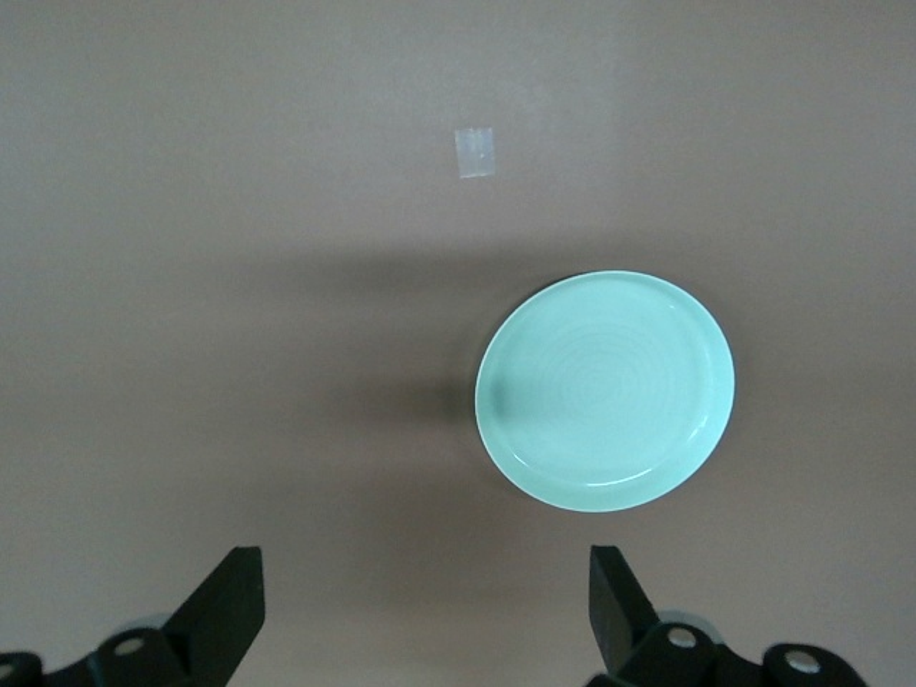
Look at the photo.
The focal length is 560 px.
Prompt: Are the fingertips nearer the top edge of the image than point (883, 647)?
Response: yes

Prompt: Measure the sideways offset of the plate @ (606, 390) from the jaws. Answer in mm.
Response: 115 right

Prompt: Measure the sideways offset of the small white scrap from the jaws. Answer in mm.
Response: 17 right

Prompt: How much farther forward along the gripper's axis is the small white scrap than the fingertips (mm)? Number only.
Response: 209

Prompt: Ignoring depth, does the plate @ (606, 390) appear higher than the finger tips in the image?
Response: yes

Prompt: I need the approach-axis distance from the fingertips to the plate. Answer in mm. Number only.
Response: 245

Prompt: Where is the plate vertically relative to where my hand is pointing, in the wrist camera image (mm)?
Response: 11 up

